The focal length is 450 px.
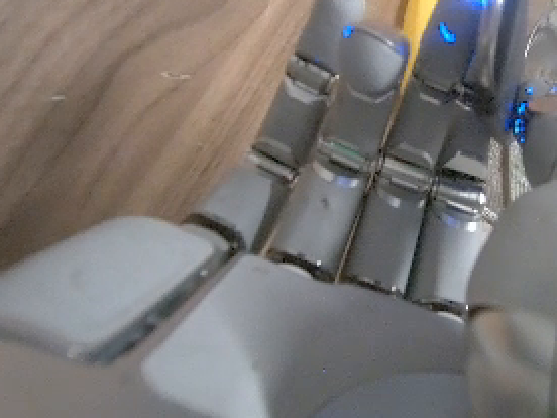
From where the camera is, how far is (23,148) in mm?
174

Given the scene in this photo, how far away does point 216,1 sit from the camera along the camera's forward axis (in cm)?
21.0

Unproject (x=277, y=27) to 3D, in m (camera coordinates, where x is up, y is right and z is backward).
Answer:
(0.086, 0.001, -0.240)

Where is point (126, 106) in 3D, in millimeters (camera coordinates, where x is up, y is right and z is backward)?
(36, -52, -194)

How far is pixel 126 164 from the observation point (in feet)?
0.657

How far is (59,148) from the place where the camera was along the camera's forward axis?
182 mm

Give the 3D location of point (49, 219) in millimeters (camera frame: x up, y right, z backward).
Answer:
(-2, -71, -186)

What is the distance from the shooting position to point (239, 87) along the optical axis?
23.1 centimetres

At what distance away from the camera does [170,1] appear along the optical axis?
7.70 inches

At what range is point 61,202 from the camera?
18.7 cm

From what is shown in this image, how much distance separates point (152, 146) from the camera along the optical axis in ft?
0.678

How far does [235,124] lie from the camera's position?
235 millimetres
